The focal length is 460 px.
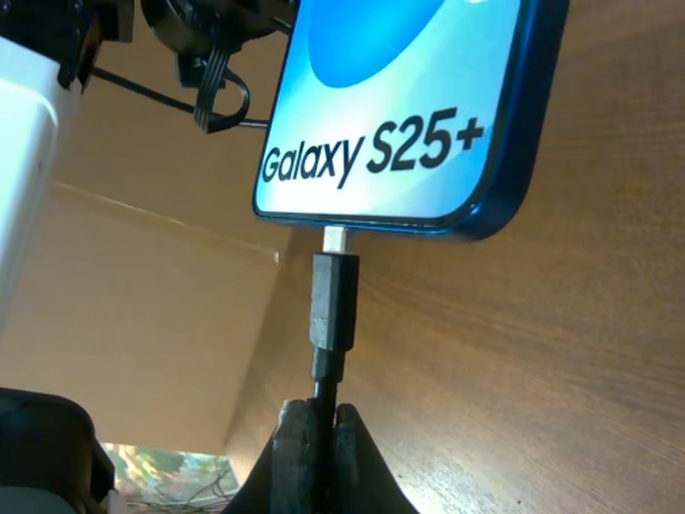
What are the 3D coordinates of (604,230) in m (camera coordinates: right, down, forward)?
(0.193, -0.020, 0.344)

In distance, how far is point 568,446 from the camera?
319 mm

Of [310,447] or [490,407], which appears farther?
[490,407]

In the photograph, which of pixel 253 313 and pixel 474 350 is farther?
pixel 253 313

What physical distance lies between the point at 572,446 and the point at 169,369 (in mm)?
695

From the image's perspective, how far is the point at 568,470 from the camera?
314 millimetres

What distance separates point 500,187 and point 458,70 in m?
0.021

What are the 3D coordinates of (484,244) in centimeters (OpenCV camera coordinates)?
(13.5, -1.2, 44.4)

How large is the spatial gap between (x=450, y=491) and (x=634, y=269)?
23.1 centimetres

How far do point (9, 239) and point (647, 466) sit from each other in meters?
0.362

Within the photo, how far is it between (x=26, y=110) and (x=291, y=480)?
8.03 inches

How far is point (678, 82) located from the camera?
1.080 feet

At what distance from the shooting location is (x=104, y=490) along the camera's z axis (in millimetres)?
289

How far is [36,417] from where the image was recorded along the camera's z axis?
255mm

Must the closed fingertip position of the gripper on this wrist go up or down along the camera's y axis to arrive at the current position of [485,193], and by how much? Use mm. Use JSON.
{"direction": "up", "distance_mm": 43}

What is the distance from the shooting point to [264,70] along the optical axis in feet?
2.646

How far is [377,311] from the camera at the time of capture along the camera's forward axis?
565 millimetres

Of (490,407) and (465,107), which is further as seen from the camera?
(490,407)

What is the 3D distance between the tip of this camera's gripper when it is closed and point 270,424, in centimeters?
68.0

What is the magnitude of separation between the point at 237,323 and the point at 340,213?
813mm

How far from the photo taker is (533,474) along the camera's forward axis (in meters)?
0.335

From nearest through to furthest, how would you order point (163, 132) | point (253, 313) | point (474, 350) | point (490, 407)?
1. point (490, 407)
2. point (474, 350)
3. point (163, 132)
4. point (253, 313)

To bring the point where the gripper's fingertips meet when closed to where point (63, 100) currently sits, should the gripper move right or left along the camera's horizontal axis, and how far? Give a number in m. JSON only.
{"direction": "left", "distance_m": 0.122}

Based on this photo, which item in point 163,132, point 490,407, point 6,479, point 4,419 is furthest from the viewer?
point 163,132

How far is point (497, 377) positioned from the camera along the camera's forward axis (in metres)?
0.387

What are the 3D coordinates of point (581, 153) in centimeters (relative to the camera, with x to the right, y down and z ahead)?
(19.5, -8.5, 38.1)

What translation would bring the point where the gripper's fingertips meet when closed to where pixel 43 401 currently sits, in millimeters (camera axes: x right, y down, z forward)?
(-177, 52, 176)
